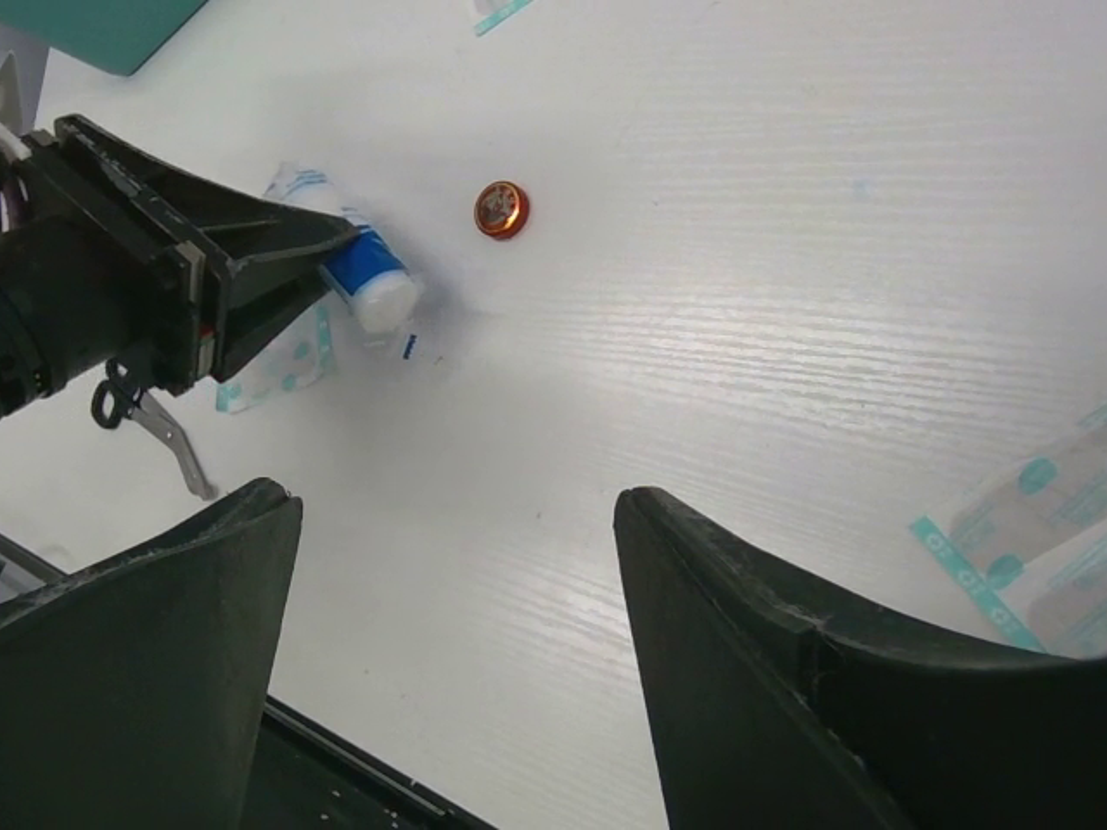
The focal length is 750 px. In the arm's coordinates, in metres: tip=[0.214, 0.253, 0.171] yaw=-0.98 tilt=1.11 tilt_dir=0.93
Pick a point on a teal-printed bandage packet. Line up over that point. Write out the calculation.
Teal-printed bandage packet: at (1066, 543)
Spot straight below the gripper: (699, 506)
Offset right in the image ≈ 0.112 m
Offset up in the image ≈ -0.011 m
Image right, in the arm's axes = (cos(yaw), sin(yaw)) = (cos(-0.98), sin(-0.98)) = (0.557, -0.830)
Image up, in the arm's axes = (-sin(yaw), cos(yaw)) = (0.830, 0.557)
Move = offset right × image right + offset up × image up = 0.112 × (0.557, -0.830) + (-0.011) × (0.830, 0.557) = (0.053, -0.099) m
Target = tip + move = (0.214, 0.253) + (0.053, -0.099) = (0.267, 0.154) m
Distance to move = √(0.053² + (-0.099)²) = 0.112 m
Lined up before moving (within 0.02 m)? 0.112 ≥ 0.02, so no
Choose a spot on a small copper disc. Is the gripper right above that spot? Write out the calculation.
Small copper disc: at (500, 215)
Spot straight below the gripper: (699, 506)
Offset right in the image ≈ -0.083 m
Offset up in the image ≈ 0.131 m
Image right, in the arm's axes = (cos(yaw), sin(yaw)) = (cos(-0.98), sin(-0.98)) = (0.557, -0.830)
Image up, in the arm's axes = (-sin(yaw), cos(yaw)) = (0.830, 0.557)
Move = offset right × image right + offset up × image up = -0.083 × (0.557, -0.830) + 0.131 × (0.830, 0.557) = (0.062, 0.142) m
Target = tip + move = (0.214, 0.253) + (0.062, 0.142) = (0.276, 0.395) m
Distance to move = √(0.062² + 0.142²) = 0.155 m
Lined up (within 0.02 m)? 0.155 ≥ 0.02, so no
